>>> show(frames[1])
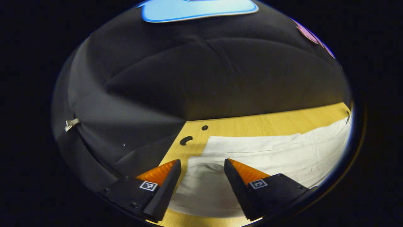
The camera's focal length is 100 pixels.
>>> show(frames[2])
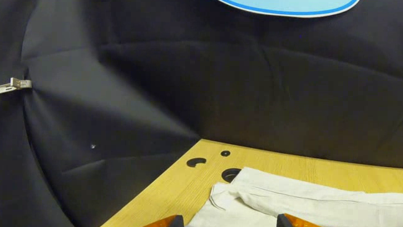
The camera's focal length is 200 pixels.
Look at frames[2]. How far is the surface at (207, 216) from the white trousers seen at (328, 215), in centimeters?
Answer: 19.3
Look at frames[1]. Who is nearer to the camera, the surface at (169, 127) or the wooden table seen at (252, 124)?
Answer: wooden table seen at (252, 124)
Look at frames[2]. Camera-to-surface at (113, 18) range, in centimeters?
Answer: 39.8
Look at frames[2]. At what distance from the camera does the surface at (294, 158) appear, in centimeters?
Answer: 42.3
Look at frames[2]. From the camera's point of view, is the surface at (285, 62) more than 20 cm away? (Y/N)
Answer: Y
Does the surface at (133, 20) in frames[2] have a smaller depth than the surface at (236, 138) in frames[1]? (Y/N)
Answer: N
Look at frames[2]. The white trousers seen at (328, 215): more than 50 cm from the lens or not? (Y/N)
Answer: N
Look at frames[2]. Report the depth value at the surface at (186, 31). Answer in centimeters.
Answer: 35.8
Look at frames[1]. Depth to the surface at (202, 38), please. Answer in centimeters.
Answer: 14.9
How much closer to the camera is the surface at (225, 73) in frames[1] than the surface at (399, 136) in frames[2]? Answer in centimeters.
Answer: 5.0
